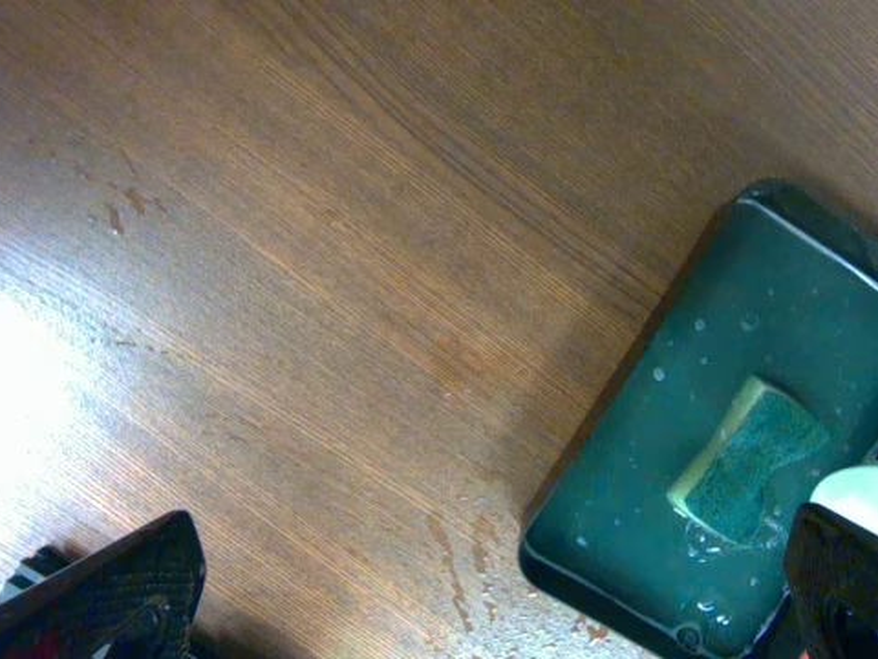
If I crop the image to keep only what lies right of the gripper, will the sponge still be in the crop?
yes
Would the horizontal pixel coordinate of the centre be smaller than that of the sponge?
yes
